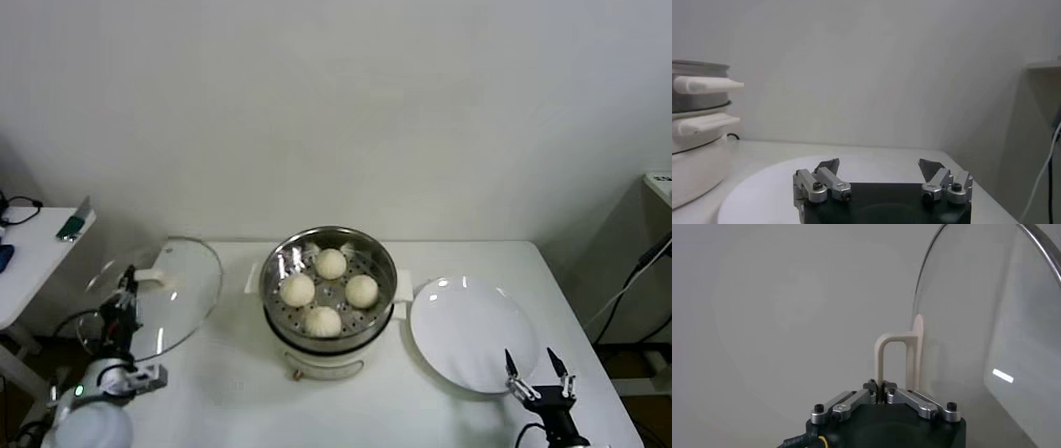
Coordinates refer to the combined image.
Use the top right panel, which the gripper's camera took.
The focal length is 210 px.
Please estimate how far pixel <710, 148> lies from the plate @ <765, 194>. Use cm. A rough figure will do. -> 12 cm.
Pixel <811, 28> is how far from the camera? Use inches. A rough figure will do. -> 23 in.
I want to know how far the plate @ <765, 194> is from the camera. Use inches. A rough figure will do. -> 13 in.
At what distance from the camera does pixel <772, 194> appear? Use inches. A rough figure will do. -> 13 in.
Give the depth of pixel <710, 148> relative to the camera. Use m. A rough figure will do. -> 0.35 m.
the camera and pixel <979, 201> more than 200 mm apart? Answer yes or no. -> Yes.
